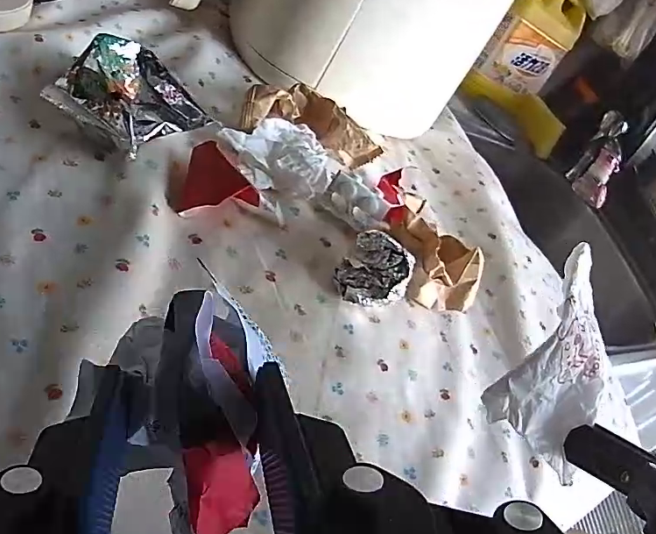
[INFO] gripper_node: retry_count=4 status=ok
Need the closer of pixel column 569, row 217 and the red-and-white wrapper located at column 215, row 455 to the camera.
It looks like the red-and-white wrapper located at column 215, row 455 is nearer.

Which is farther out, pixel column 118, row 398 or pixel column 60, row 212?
Pixel column 60, row 212 is further.

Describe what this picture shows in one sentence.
A black gripper holds some dark and red scraps above a patterned tablecloth scattered with crumpled paper, foil and wrappers, beside a sink.

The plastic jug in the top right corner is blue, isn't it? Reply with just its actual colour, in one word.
Yellow

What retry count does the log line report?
The log line reports a retry count of 4.

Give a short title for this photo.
Gripper picking up crumpled scraps

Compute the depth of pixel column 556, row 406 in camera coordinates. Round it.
Roughly 22cm.

